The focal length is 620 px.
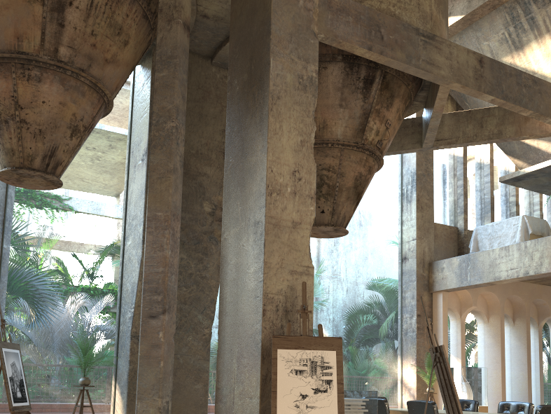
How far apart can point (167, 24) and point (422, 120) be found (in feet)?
19.5

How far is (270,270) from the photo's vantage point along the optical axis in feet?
20.9

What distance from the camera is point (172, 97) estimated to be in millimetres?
7937

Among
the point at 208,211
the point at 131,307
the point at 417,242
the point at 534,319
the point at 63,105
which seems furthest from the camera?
the point at 534,319

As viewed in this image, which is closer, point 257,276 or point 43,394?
point 257,276

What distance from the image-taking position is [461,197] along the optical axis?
51.0 feet

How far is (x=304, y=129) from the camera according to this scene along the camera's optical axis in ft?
23.0

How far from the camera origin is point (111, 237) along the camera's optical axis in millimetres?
23764

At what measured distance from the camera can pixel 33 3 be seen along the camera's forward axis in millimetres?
7764

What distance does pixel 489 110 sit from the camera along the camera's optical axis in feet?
39.3

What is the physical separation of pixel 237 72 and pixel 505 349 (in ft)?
165

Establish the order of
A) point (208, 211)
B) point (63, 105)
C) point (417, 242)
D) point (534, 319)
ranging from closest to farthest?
point (63, 105)
point (208, 211)
point (417, 242)
point (534, 319)

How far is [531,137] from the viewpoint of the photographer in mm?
11630

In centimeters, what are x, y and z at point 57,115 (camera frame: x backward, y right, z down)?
(-810, -276, -114)

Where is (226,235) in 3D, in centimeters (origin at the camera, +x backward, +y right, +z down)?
(-729, -58, 33)

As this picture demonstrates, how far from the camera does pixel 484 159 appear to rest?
647 inches

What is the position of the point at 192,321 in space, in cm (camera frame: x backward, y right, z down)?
(-979, -135, 183)

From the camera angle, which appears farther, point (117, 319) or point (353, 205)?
point (117, 319)

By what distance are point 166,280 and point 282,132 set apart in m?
2.20

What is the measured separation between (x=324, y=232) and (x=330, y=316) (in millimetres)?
44231

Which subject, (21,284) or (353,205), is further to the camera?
(21,284)

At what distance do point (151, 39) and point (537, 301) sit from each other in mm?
12025

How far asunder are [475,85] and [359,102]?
183 centimetres
